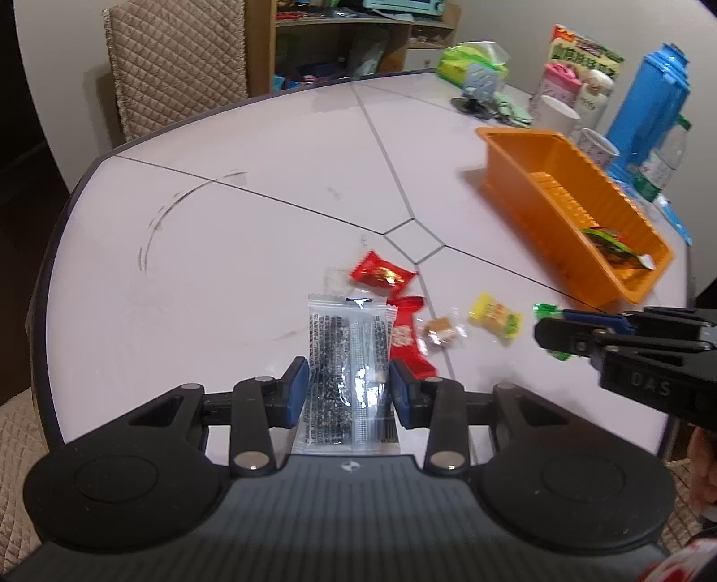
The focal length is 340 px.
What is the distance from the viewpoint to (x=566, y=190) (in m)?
0.434

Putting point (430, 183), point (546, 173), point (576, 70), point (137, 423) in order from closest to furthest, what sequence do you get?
point (137, 423) < point (430, 183) < point (546, 173) < point (576, 70)

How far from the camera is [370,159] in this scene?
0.400m

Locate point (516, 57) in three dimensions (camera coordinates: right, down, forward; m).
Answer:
(0.682, -0.924, 1.016)

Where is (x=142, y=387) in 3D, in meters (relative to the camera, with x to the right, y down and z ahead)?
(-0.155, 0.079, 0.206)

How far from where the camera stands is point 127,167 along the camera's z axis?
35.0 centimetres

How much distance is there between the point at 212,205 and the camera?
0.322m

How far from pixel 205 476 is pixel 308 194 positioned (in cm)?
32.3

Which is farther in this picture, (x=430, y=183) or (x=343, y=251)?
(x=430, y=183)

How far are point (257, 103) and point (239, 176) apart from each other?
0.206 m

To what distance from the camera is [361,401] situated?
14.3cm

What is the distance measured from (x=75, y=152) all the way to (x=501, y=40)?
1.753 m

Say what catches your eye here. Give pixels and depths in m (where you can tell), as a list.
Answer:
- small brown candy (442, 331): 0.252 m
- long red packet (406, 338): 0.226 m
- blue jug (650, 99)
- yellow candy (495, 312): 0.269 m
- small red candy (382, 274): 0.272 m

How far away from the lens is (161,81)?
75.0cm

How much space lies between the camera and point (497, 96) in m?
0.543

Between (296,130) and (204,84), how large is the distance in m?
0.716

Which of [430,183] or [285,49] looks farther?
[285,49]

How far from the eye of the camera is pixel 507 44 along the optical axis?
1.004m
